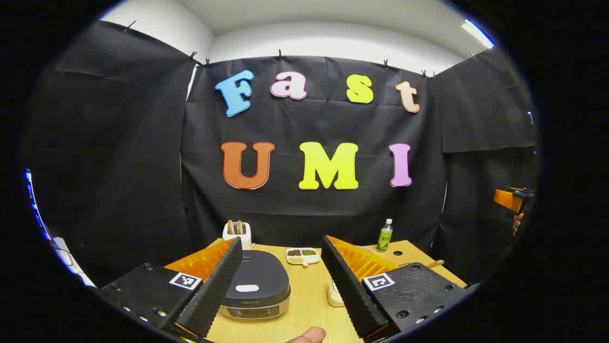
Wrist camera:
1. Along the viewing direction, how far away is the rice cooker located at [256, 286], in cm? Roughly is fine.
29 cm
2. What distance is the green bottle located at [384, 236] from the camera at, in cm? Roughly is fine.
73 cm
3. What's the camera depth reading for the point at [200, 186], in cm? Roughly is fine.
89 cm
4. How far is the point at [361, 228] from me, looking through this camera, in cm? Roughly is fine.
97 cm
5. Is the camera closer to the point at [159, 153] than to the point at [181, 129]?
yes
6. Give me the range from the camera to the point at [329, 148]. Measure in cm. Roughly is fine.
97 cm
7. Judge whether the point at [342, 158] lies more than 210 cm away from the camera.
no
